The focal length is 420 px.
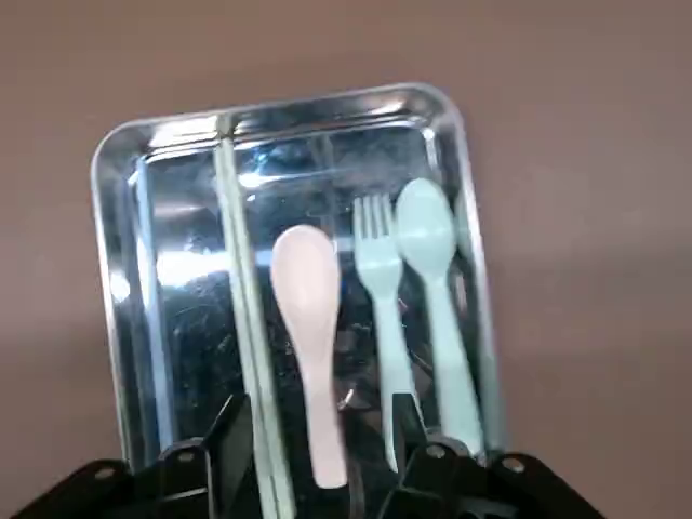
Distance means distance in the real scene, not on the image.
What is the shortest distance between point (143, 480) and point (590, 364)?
23.9cm

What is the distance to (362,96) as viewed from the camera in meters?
0.245

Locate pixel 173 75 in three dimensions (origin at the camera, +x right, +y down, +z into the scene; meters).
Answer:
(-0.107, -0.115, 0.256)

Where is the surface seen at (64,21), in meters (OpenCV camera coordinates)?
(-0.176, -0.150, 0.259)

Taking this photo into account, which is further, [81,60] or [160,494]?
[81,60]

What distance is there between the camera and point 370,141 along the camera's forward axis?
0.825 ft

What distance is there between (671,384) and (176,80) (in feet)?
1.139

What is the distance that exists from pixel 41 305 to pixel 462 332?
0.253 meters

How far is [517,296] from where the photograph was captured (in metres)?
0.247

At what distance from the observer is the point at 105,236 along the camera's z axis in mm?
238

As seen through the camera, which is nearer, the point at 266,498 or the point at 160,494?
the point at 160,494

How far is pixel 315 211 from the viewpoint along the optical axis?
0.251 meters

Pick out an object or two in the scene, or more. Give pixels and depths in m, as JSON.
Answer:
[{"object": "cutlery box", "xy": [114, 216], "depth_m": 0.245}, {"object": "pale green spoon", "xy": [427, 231], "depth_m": 0.238}, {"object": "pale pinkish spoon", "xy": [308, 293], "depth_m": 0.240}, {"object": "chopsticks", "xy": [243, 325], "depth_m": 0.247}, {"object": "pale green fork", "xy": [378, 261], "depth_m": 0.241}]

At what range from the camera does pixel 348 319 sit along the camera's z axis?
0.813ft

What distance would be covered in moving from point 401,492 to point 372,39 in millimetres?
250

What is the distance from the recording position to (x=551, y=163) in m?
0.249

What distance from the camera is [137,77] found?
0.842 feet
